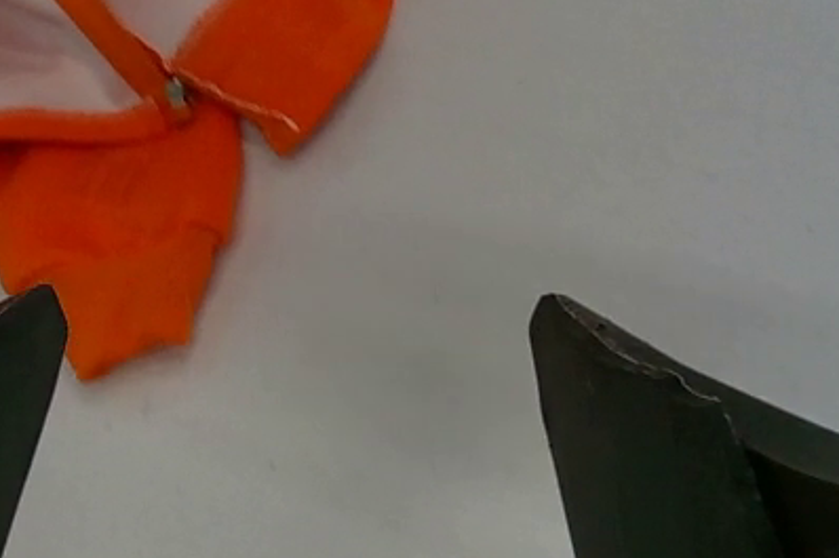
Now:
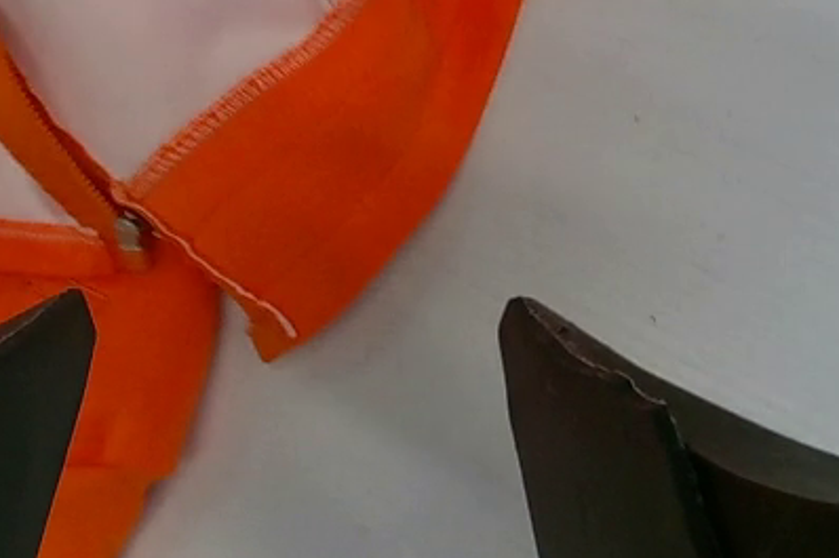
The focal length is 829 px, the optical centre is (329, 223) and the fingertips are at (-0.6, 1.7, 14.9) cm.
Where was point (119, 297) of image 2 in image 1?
[171, 145]
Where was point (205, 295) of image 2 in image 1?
[231, 130]
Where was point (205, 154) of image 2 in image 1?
[222, 26]
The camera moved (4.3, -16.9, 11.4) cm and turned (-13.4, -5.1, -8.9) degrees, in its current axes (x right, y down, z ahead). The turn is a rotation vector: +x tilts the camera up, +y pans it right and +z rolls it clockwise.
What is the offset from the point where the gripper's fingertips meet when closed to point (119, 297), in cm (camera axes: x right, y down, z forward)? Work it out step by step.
Same point in image 1: (171, 145)
Lens distortion: small
With the camera's turn undone = (171, 145) rotated by (13.4, 5.1, 8.9) degrees = (270, -75)
Shift in y = -75 − 297 = -372 px
Pixels from centre = -75 − 223 = -298 px
Depth = (focal length × move down − pixels from centre × move ahead) ÷ shift = (829 × (-16.9) − (-298) × 11.4) ÷ (-372) = (-14010.1 − (-3397.2)) ÷ (-372) = -10612.9 ÷ (-372) = 28.5 cm
Right of the camera = (x − centre x) × depth ÷ focal length = (119 − 329) × 28.5 ÷ 829 = -7.2 cm
Down from the camera = (y − centre y) × depth ÷ focal length = (297 − 223) × 28.5 ÷ 829 = 2.5 cm
From the fingertips = (right, down, depth) − fingertips = (-7.2, 2.5, 28.5) − (-0.6, 1.7, 14.9) = (-6.6, 0.8, 13.6) cm
Between the fingers? no
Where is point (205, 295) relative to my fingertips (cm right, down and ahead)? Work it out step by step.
Same point in image 1: (231, 130)
Lens distortion: small
With the camera's turn undone = (231, 130) rotated by (13.4, 5.1, 8.9) degrees = (334, -83)
Shift in y = -83 − 295 = -378 px
Pixels from centre = -83 − 223 = -306 px
Depth = (focal length × move down − pixels from centre × move ahead) ÷ shift = (829 × (-16.9) − (-306) × 11.4) ÷ (-378) = (-14010.1 − (-3488.4)) ÷ (-378) = -10521.7 ÷ (-378) = 27.8 cm
Right of the camera = (x − centre x) × depth ÷ focal length = (205 − 329) × 27.8 ÷ 829 = -4.2 cm
Down from the camera = (y − centre y) × depth ÷ focal length = (295 − 223) × 27.8 ÷ 829 = 2.4 cm
From the fingertips = (right, down, depth) − fingertips = (-4.2, 2.4, 27.8) − (-0.6, 1.7, 14.9) = (-3.6, 0.7, 12.9) cm
Between the fingers? no
